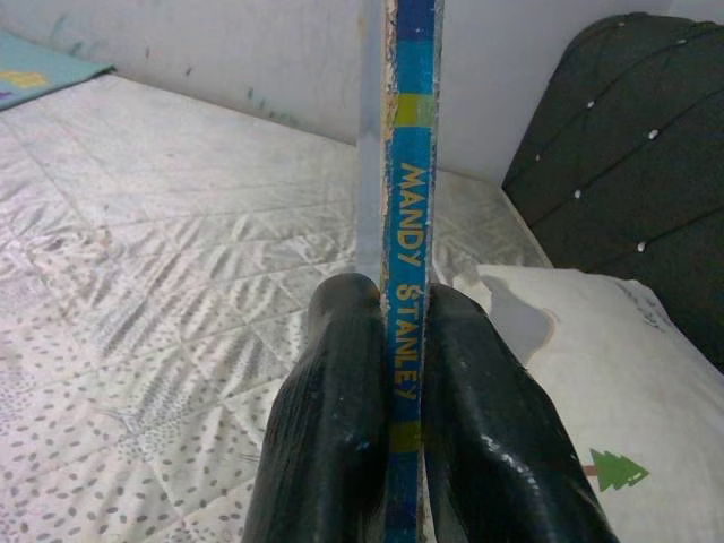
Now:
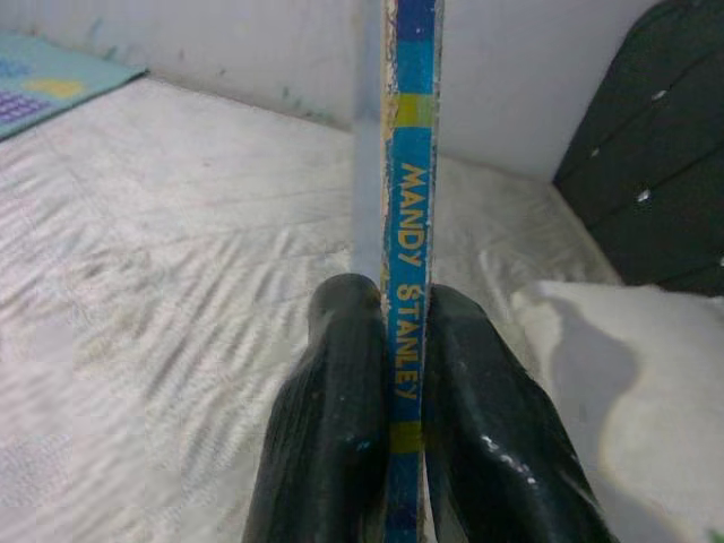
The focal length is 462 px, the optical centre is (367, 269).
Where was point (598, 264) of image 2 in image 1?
[537, 255]
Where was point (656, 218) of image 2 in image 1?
[586, 214]
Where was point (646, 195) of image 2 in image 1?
[577, 194]
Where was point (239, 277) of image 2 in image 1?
[196, 256]
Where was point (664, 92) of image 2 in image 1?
[593, 102]
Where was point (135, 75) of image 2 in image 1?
[100, 71]
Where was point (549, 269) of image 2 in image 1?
[491, 259]
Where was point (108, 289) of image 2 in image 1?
[68, 261]
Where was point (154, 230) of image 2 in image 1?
[115, 211]
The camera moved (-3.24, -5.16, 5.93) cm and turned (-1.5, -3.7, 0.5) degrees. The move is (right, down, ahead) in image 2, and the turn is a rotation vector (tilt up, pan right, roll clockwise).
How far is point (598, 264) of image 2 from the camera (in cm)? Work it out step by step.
Match in image 1: (537, 255)
Lens distortion: small
Corrected for the turn = (537, 255) rotated by (1.5, 3.7, -0.5) degrees = (572, 241)
Parallax in x = 572 − 598 = -26 px
Pixels from centre = 572 − 367 = 205 px
Depth = (focal length × move right − pixels from centre × move ahead) ÷ parallax = (462 × (-3.24) − 205 × 5.93) ÷ (-26) = (-1496.88 − 1215.65) ÷ (-26) = -2712.53 ÷ (-26) = 104.3 cm
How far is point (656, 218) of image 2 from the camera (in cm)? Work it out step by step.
Match in image 1: (586, 214)
Lens distortion: small
Corrected for the turn = (586, 214) rotated by (1.5, 3.7, -0.5) degrees = (624, 197)
Parallax in x = 624 − 656 = -32 px
Pixels from centre = 624 − 367 = 257 px
Depth = (focal length × move right − pixels from centre × move ahead) ÷ parallax = (462 × (-3.24) − 257 × 5.93) ÷ (-32) = (-1496.88 − 1524.01) ÷ (-32) = -3020.89 ÷ (-32) = 94.4 cm
